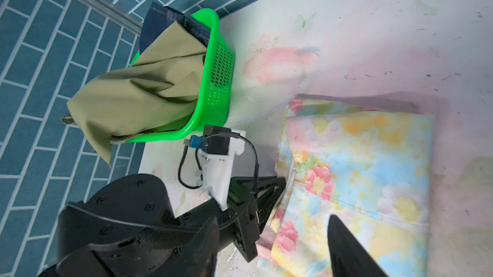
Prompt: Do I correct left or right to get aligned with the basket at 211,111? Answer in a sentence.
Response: With the gripper as reference, the basket sits to the left.

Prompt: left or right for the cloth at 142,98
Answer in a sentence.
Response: For alignment with the cloth at 142,98, the direction of travel is left.

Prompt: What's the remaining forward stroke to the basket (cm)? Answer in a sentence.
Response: The approach depth from the fingertips to the basket is about 27.3 cm.

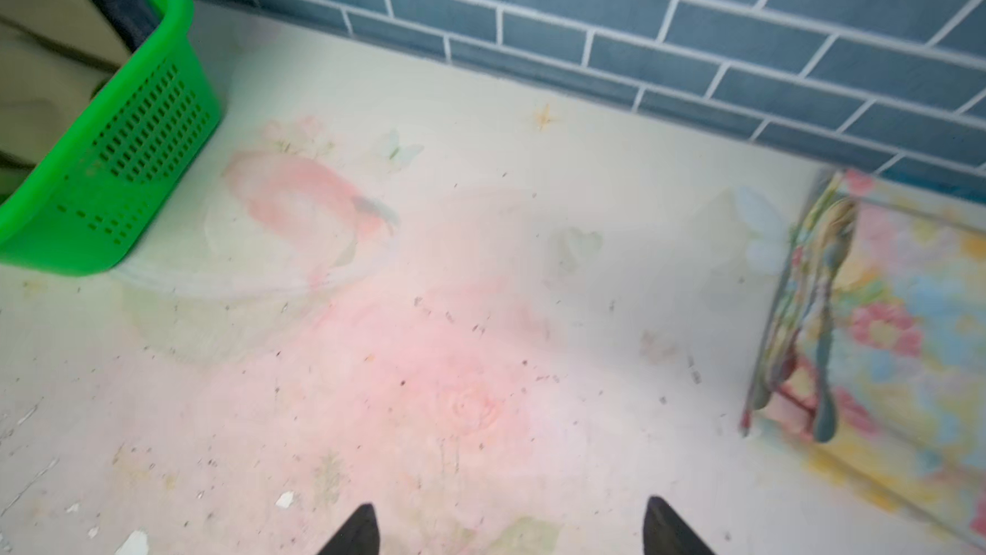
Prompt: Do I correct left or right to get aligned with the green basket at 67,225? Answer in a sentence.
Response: With the gripper as reference, the green basket sits to the left.

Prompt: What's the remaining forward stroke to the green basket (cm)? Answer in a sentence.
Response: The approach depth from the fingertips to the green basket is about 20.7 cm.

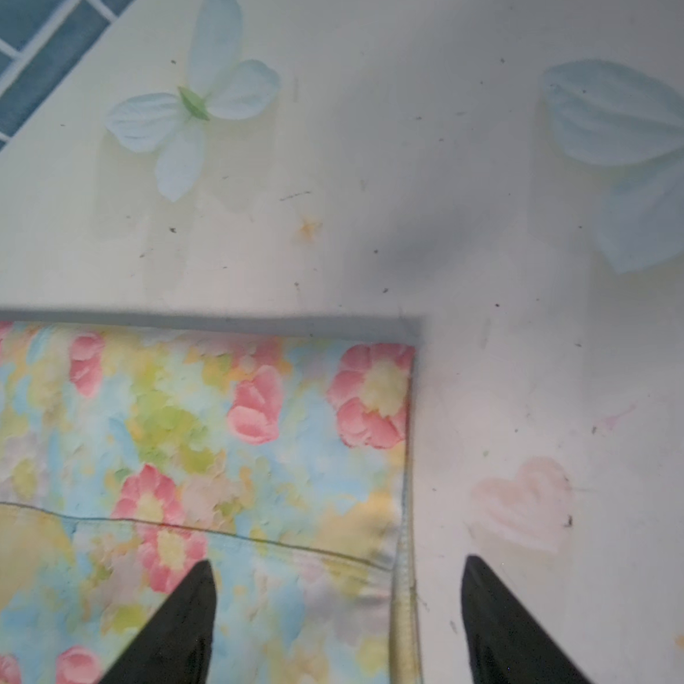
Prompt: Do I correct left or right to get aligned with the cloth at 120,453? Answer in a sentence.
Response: With the gripper as reference, the cloth sits to the left.

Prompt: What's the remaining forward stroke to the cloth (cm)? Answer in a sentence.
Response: The approach depth from the fingertips to the cloth is about 11.2 cm.

